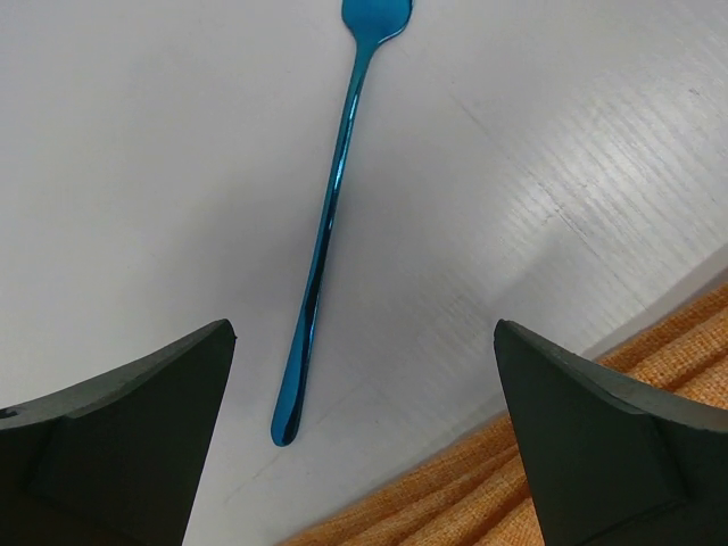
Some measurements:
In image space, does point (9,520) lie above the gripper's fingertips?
no
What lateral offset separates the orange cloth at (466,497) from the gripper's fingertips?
right 37 mm
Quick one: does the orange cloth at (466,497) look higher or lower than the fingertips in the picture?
lower
